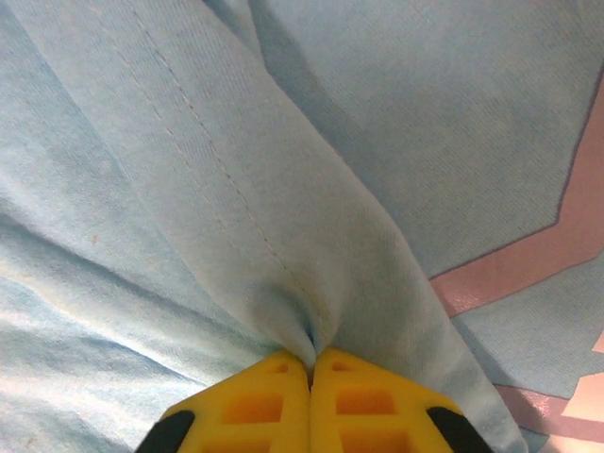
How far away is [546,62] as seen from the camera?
7.1 centimetres

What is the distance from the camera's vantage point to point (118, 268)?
8.6 centimetres

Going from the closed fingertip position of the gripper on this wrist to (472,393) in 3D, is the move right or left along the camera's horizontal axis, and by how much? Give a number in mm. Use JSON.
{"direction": "right", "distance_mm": 40}

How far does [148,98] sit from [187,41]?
1.3cm

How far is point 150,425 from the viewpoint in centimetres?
10.7

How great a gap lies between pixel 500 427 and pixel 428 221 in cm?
6.0

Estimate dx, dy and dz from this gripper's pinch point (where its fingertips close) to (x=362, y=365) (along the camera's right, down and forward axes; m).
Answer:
(0.011, -0.005, -0.014)

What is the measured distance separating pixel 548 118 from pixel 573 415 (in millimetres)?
78

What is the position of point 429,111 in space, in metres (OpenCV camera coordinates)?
(0.026, -0.024, 0.076)

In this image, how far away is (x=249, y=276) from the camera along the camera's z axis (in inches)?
3.23

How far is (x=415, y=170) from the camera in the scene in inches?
3.15

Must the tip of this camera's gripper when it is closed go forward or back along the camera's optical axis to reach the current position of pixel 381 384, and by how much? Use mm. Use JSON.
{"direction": "back", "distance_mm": 22}

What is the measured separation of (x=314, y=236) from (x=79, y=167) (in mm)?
53

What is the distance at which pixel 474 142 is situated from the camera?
7.7cm

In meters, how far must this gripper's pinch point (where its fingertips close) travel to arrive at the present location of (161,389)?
0.041

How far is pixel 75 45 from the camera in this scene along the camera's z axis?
70 mm

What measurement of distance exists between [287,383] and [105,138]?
62 mm

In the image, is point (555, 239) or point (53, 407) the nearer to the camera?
point (555, 239)

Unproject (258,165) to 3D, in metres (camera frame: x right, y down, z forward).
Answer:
(-0.009, -0.012, 0.074)

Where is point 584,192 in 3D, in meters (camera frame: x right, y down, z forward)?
(0.060, -0.007, 0.078)

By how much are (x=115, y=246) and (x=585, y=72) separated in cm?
10.5

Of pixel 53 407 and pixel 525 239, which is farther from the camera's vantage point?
pixel 53 407

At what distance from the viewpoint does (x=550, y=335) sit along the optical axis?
89mm

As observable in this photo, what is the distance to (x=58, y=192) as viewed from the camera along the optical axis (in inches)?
3.19
